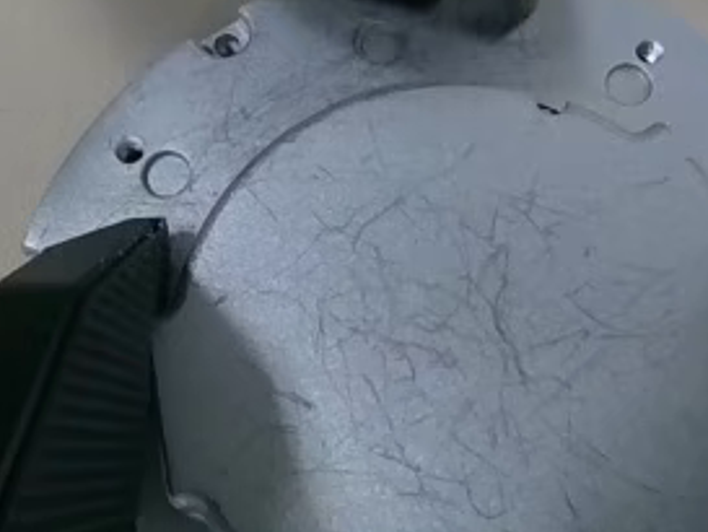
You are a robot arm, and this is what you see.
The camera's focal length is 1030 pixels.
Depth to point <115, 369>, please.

Approx. 83 millimeters

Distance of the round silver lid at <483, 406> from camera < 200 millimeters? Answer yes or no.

Yes

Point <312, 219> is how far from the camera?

Approx. 97 millimeters

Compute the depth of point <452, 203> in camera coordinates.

Approx. 98 millimeters

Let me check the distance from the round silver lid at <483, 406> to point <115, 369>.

Approx. 33 millimeters

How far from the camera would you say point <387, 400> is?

Approx. 94 millimeters

